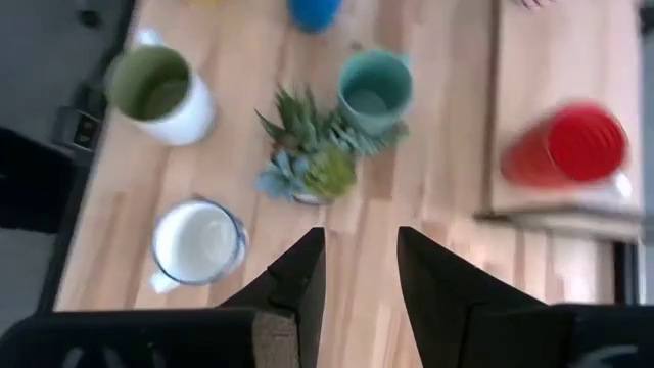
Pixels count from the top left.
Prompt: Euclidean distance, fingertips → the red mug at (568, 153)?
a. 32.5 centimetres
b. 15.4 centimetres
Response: a

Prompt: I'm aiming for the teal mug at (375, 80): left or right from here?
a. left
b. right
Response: b

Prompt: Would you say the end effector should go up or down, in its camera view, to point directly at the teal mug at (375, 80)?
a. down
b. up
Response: b

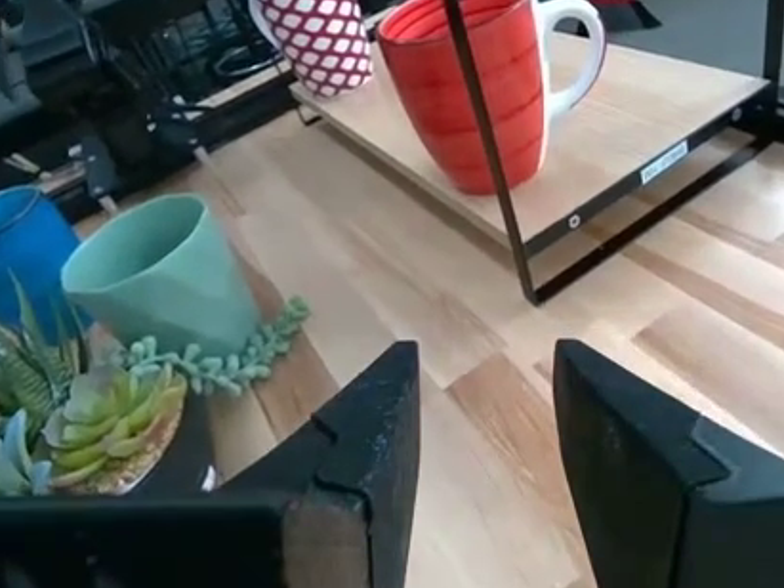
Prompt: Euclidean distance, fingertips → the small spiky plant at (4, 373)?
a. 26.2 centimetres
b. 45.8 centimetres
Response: a

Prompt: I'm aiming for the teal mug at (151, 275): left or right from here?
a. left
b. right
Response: a

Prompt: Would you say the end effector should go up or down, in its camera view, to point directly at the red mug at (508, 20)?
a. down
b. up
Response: b

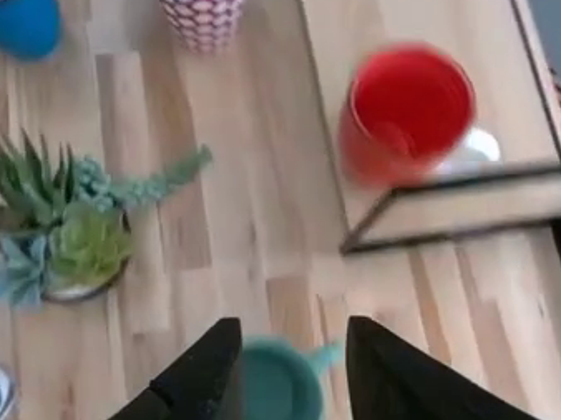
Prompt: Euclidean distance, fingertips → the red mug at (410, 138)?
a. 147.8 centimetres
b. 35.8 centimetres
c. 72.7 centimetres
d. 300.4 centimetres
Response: b

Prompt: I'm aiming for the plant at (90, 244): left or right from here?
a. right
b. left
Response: b

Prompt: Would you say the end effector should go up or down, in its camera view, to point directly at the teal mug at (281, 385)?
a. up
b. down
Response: b

